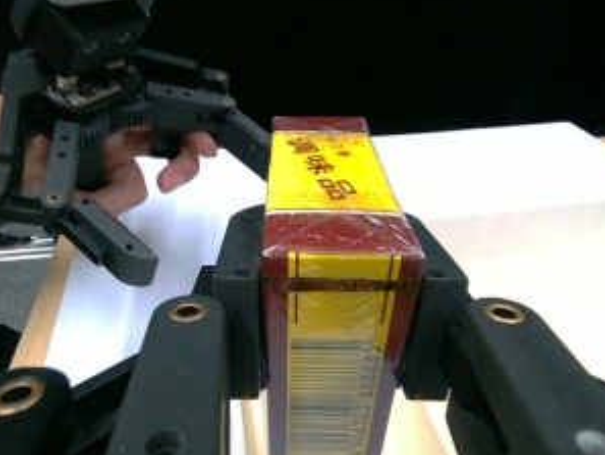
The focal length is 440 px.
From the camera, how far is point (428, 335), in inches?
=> 3.3 inches
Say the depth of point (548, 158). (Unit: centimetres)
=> 42.5 centimetres
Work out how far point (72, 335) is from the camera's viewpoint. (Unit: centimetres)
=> 25.4 centimetres
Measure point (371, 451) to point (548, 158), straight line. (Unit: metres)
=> 0.400 metres
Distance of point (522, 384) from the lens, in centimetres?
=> 5.8 centimetres
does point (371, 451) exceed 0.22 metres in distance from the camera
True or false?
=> False
